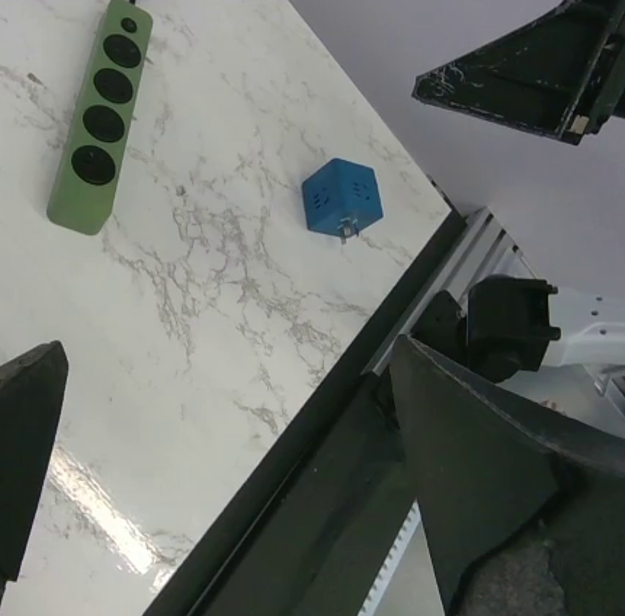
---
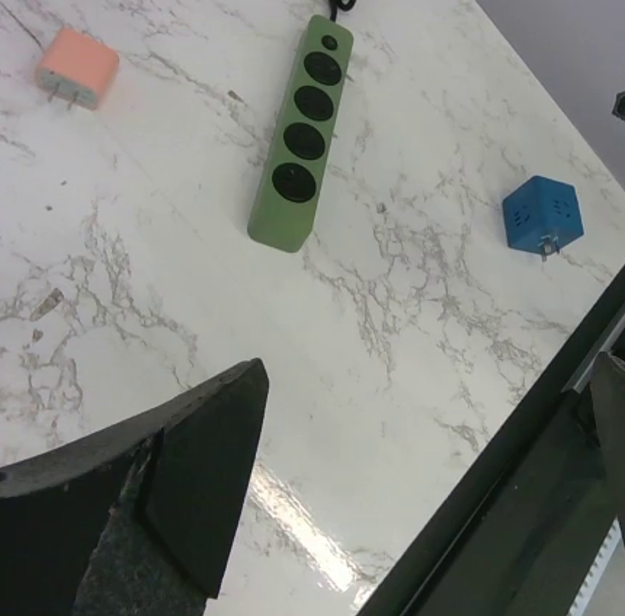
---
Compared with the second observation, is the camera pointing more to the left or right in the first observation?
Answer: Right
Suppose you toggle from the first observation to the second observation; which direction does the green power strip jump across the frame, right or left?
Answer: Right
